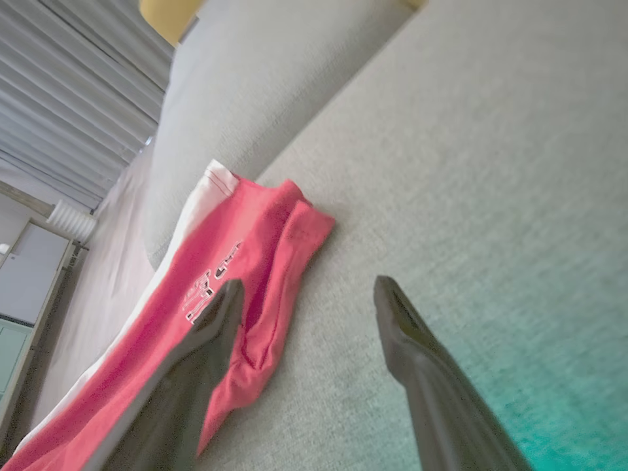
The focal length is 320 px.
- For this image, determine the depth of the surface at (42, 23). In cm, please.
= 263.3
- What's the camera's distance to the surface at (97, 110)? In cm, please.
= 310.2
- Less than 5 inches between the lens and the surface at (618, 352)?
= yep
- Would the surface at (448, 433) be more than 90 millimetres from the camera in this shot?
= nope
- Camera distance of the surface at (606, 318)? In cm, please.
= 8.5
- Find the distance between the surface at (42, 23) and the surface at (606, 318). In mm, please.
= 3891
